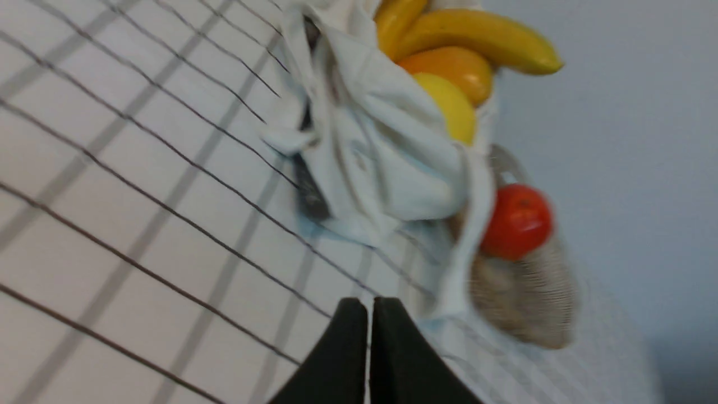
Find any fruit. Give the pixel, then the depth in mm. (455, 106), 397 mm
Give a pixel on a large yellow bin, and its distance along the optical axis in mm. I don't see a large yellow bin.
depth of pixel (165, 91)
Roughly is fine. 299 mm.
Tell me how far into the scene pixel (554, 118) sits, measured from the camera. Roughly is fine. 616 mm.
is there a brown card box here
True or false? False.
